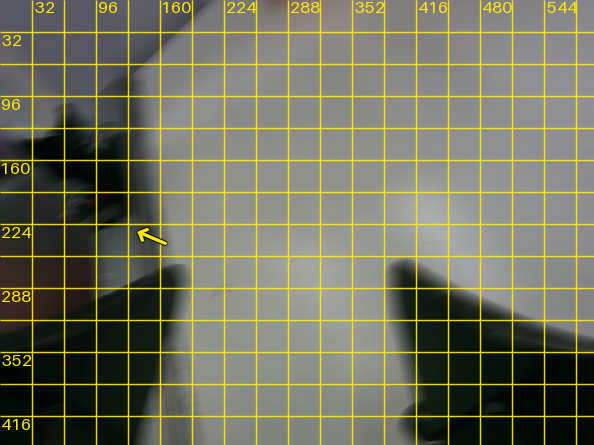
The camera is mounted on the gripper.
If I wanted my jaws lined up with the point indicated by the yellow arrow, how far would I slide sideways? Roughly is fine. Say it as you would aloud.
Twenty-three centimetres left.
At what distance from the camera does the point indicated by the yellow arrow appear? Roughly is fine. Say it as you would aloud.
Fifty-four centimetres.
